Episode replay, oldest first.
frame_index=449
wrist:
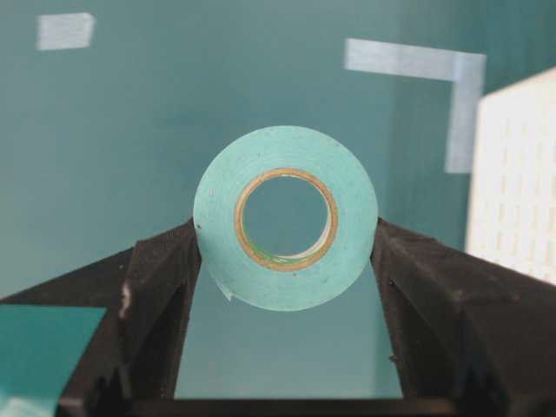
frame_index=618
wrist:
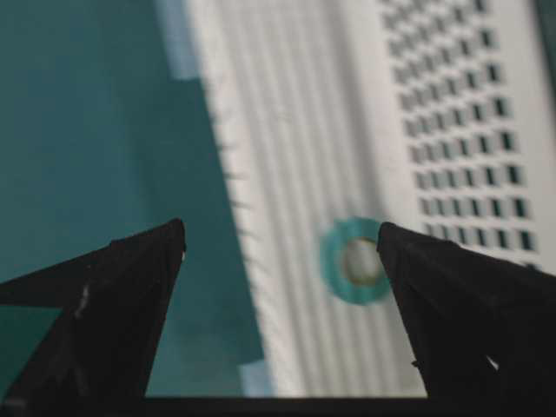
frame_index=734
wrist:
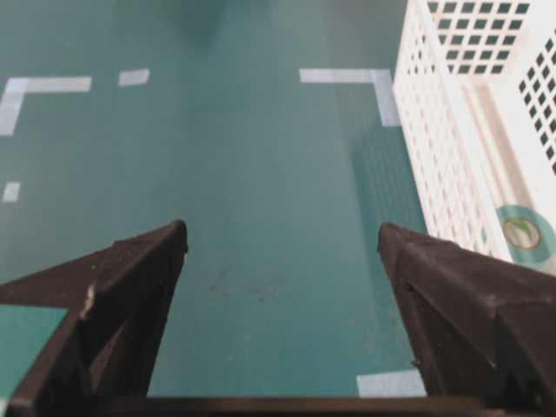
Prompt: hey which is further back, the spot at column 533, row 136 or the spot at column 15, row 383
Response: the spot at column 533, row 136

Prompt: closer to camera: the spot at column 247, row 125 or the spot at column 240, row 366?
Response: the spot at column 240, row 366

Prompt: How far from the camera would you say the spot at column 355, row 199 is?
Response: roughly 18.0 in

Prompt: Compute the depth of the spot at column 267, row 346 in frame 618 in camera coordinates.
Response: roughly 13.7 in

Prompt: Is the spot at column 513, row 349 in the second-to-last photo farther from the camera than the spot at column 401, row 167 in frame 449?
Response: no

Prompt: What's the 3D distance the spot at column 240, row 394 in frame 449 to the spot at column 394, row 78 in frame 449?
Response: roughly 8.2 in

